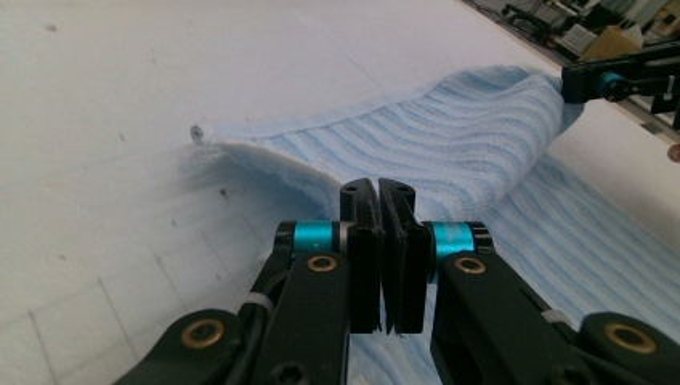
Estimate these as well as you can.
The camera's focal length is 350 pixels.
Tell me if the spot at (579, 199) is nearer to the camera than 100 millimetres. No
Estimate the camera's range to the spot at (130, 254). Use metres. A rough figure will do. 0.13 metres
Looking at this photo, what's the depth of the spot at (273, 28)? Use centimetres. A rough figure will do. 29 centimetres
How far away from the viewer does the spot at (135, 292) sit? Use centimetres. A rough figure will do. 13 centimetres
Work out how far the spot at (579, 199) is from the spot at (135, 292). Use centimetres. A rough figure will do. 30 centimetres
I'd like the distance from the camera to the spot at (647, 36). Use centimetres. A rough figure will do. 289 centimetres
